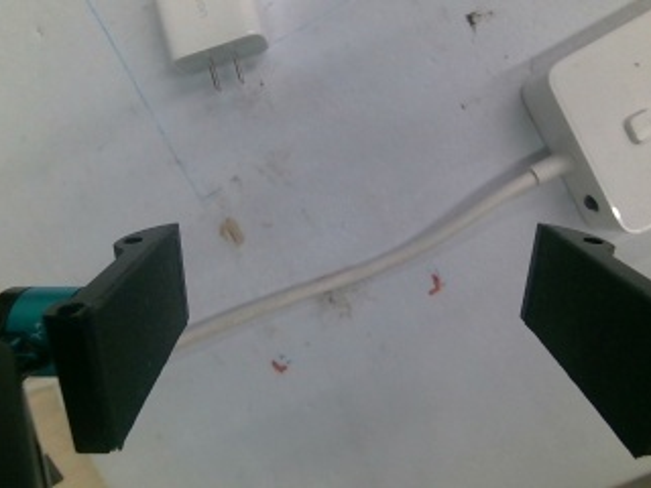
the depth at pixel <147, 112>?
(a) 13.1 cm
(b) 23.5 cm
b
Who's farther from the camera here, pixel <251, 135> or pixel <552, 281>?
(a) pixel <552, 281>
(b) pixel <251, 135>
b
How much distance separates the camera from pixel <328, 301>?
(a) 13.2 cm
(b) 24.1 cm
b
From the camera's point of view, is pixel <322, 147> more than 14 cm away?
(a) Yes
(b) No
a
